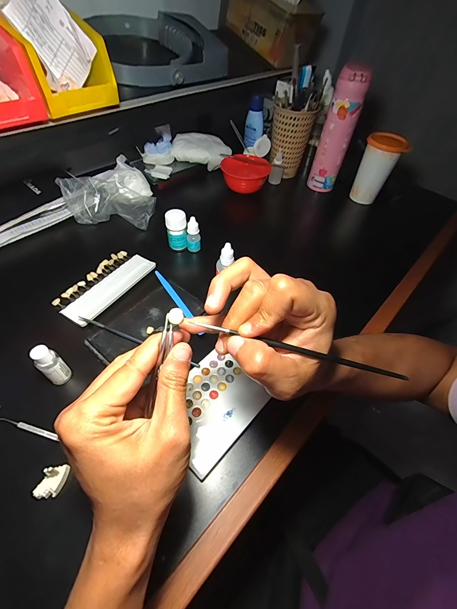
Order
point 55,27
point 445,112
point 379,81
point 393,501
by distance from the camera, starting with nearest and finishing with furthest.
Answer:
point 55,27
point 393,501
point 445,112
point 379,81

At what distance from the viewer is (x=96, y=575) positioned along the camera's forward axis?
0.521 ft

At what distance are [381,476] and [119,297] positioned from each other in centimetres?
58.2

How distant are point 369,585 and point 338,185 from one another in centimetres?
71.5

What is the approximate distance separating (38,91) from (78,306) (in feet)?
0.874

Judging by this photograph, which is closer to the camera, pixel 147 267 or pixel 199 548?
pixel 199 548

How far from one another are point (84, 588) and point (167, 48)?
0.779 meters

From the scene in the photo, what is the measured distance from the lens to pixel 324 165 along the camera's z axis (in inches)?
23.75

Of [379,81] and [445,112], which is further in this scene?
[379,81]

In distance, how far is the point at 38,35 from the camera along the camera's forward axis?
36.1cm

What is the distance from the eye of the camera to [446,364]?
32.9 centimetres

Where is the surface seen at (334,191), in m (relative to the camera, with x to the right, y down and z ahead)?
(0.263, -0.282, 0.689)

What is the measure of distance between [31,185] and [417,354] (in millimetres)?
691

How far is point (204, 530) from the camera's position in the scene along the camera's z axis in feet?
0.832

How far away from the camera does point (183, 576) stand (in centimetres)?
23.4

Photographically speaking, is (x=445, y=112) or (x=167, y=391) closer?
(x=167, y=391)

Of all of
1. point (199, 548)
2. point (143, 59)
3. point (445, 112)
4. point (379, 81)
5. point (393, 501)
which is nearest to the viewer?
point (199, 548)

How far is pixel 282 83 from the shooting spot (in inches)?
24.44

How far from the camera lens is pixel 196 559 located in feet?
0.793

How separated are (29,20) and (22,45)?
91 mm

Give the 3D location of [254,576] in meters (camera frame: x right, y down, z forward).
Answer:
(0.040, 0.407, 0.414)

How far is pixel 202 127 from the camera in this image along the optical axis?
0.744 m

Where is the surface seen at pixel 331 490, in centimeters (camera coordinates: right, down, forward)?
(18.9, 34.3, 50.9)
